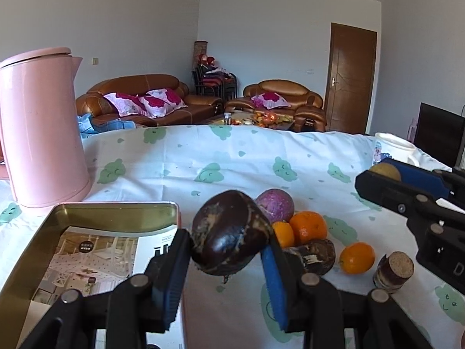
**Is the tall pink kettle at <45, 167> the wrong answer to 'which is more to the right in this image, the tall pink kettle at <45, 167> or the dark purple wrinkled fruit at <230, 231>?'
Options: no | yes**
yes

**Of the dark purple wrinkled fruit at <230, 231> and the tall pink kettle at <45, 167>, is the tall pink kettle at <45, 167> the one that isn't nearer the camera?
Options: no | yes**
yes

**If this image were rotated a full 360 degrees, on which side of the tall pink kettle at <45, 167> would the dark purple wrinkled fruit at <230, 231> be, right or left?
Options: left | right**
right

